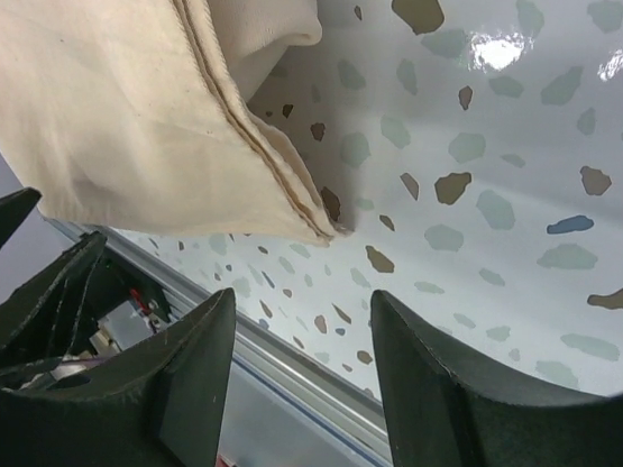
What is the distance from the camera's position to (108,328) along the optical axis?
0.885 meters

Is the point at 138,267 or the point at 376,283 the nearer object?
the point at 376,283

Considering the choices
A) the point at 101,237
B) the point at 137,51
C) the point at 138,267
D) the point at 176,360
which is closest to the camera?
the point at 176,360

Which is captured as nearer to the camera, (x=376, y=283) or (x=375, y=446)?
(x=376, y=283)

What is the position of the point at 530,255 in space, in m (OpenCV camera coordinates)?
(0.088, 0.009, 0.178)

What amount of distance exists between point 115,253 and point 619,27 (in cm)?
57.0

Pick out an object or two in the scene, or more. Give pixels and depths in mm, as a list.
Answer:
- rail (309, 421): 442 mm

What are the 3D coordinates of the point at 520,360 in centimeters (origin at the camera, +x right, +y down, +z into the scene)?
(10.1, 6.2, 21.2)

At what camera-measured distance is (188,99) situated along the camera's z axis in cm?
13.8

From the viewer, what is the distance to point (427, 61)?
0.536ft

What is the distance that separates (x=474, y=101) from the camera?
16.0cm

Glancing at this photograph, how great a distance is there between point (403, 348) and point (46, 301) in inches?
8.38

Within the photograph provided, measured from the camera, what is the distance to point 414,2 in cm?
15.5

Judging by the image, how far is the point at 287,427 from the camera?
0.499 metres

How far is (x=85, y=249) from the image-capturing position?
26.2 centimetres

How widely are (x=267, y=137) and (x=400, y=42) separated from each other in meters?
0.062

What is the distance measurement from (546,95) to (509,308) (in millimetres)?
97

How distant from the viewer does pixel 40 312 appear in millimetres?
231
